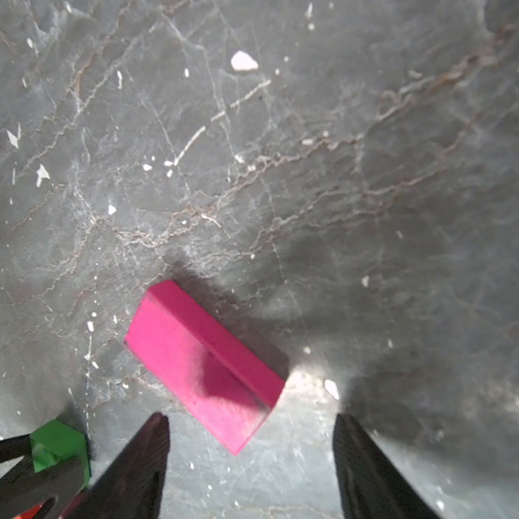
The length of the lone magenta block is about 2.3 in.
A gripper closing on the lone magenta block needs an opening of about 1.2 in.
